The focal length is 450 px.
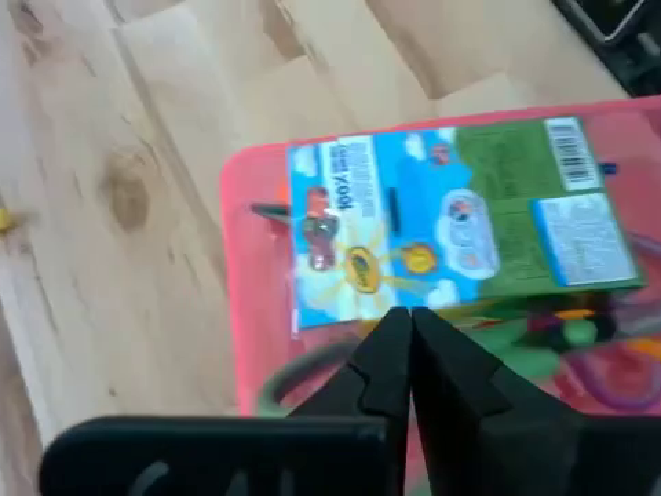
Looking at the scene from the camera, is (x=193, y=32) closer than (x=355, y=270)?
No

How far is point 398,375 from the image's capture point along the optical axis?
2.70 inches

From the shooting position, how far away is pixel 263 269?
0.204m

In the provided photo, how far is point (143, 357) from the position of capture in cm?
19.7

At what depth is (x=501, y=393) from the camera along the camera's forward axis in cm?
6.2

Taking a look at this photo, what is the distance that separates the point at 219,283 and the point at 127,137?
0.091 meters

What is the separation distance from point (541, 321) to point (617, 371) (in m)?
0.066

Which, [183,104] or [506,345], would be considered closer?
[506,345]

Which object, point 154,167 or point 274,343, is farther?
point 154,167

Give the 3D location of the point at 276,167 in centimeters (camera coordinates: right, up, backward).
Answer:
(-2.6, 3.9, -21.9)

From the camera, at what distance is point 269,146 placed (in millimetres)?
224

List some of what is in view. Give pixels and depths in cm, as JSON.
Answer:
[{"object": "green-blue box", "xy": [442, 226], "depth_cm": 15.1}, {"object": "green handle", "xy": [530, 361], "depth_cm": 14.1}]

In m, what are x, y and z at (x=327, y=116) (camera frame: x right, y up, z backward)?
(-0.001, 0.066, -0.227)

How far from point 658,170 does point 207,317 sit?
0.742 feet

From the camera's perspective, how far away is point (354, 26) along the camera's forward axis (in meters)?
0.243

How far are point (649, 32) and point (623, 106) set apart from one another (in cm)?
3.5

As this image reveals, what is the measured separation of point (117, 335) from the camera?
7.89 inches

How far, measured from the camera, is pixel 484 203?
0.505ft
